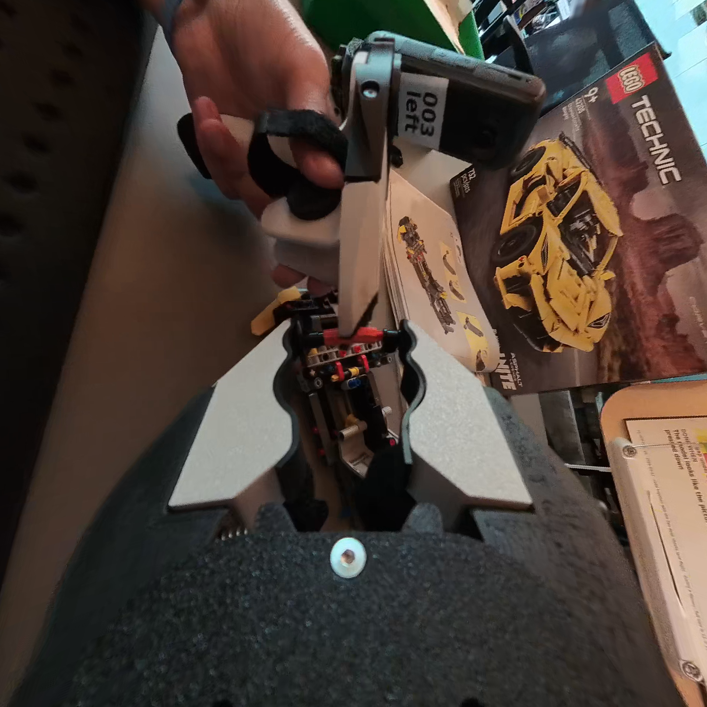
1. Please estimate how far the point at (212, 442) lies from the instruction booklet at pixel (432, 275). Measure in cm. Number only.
37.0
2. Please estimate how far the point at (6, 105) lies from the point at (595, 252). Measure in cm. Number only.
51.3
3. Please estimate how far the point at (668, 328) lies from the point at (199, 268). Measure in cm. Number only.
45.9
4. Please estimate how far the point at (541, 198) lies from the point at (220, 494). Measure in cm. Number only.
52.1
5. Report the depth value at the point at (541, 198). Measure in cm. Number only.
41.7
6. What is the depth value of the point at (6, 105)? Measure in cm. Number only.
12.9
